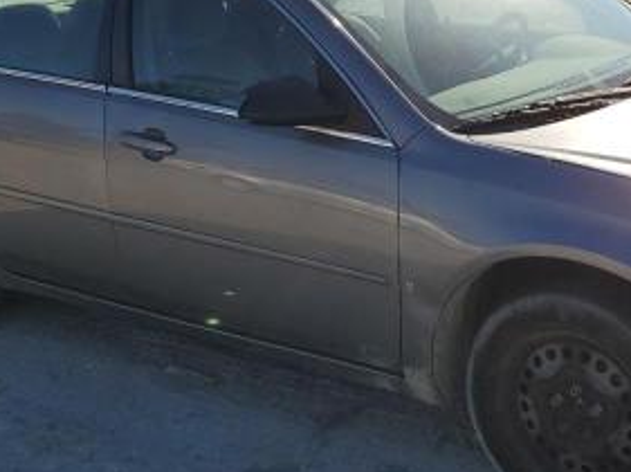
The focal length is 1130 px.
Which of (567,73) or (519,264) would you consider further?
(567,73)

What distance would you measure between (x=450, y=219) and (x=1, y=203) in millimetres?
2105

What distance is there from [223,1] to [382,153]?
90 cm

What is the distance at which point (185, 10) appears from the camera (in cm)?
394

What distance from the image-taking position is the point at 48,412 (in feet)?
13.6

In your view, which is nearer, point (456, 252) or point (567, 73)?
point (456, 252)

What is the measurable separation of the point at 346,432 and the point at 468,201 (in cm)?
108

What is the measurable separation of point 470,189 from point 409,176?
203mm

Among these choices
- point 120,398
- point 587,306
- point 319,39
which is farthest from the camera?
point 120,398

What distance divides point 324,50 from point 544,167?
2.77ft

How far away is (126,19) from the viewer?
4061mm

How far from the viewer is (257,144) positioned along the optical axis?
355 cm

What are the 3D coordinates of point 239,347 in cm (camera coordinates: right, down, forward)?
(-25, 37, 386)

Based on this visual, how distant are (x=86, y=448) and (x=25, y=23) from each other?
165 cm

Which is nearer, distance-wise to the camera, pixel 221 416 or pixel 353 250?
pixel 353 250

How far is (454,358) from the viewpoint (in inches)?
128

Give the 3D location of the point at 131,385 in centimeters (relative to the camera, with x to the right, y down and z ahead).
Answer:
(-67, 55, 429)

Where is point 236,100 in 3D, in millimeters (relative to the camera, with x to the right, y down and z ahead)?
(-247, -435, 3688)

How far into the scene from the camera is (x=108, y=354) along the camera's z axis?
459cm

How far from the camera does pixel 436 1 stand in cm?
372

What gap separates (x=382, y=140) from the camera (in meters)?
3.26

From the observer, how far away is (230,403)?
405cm

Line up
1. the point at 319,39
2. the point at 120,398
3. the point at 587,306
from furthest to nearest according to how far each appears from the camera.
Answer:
the point at 120,398, the point at 319,39, the point at 587,306
